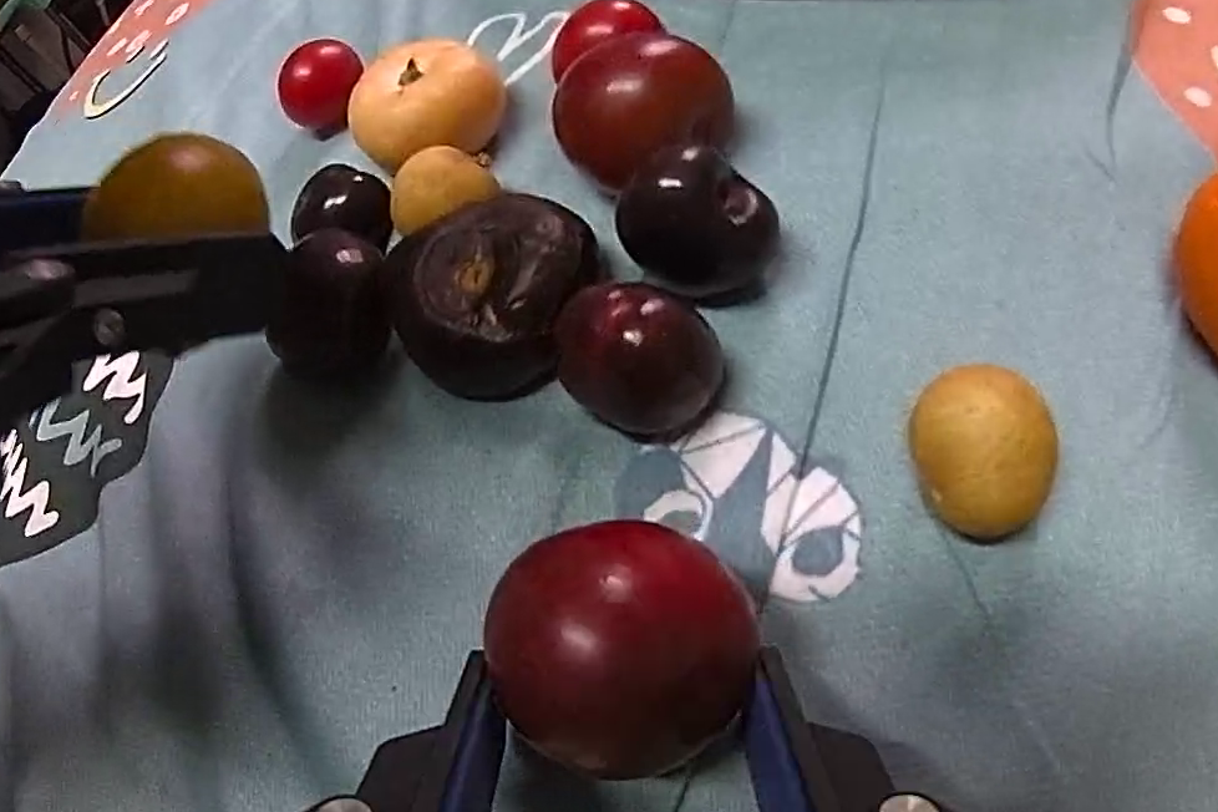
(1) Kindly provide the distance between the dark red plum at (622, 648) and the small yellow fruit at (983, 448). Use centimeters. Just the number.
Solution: 6.2
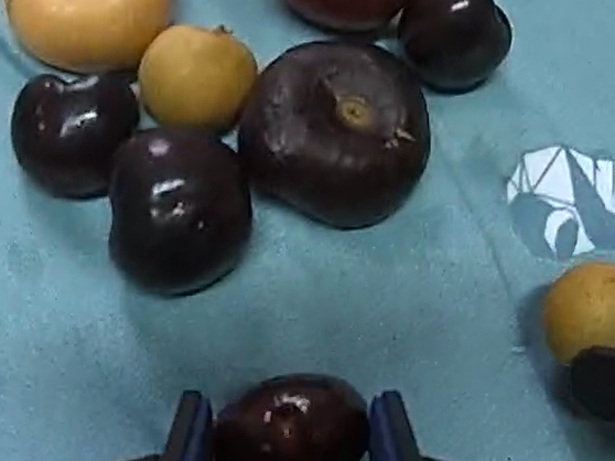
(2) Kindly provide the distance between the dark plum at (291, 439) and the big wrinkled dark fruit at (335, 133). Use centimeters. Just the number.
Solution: 6.7
